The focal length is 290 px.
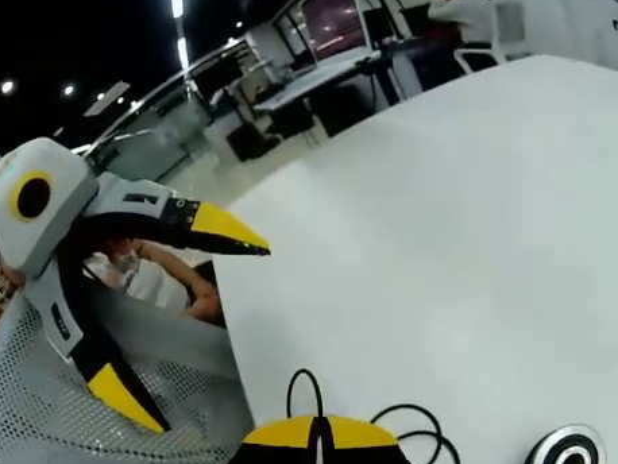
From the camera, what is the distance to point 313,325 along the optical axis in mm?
202

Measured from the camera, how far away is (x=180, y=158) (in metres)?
4.806

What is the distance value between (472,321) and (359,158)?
0.291 meters

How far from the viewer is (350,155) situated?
41.1 cm

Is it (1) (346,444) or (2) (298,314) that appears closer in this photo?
(1) (346,444)

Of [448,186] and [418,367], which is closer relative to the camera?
[418,367]

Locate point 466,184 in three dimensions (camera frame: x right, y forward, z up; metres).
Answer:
(0.152, 0.247, 0.052)

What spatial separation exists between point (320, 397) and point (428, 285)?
10.4 cm

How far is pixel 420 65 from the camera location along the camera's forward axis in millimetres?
1619

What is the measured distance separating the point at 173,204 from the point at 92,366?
0.108 meters

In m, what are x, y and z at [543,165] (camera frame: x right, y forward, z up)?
(0.238, 0.216, 0.081)

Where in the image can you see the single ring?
(292, 391)

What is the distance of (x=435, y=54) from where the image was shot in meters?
1.536

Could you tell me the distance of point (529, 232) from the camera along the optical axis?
171 millimetres

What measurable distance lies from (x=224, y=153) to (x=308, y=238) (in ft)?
11.891

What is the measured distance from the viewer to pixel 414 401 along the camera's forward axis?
0.127 m

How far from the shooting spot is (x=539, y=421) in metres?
0.082

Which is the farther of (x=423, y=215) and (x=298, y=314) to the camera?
(x=423, y=215)
